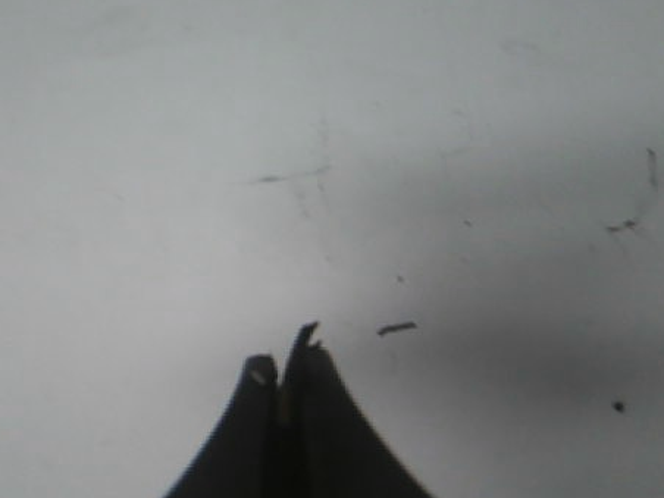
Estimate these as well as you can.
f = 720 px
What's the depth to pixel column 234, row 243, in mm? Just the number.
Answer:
302
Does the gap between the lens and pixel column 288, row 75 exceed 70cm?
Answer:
No
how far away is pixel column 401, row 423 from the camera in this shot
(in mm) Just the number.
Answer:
304
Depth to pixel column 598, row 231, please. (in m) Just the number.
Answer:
0.302
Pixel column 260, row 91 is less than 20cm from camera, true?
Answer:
No
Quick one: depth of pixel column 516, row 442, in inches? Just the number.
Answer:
12.0
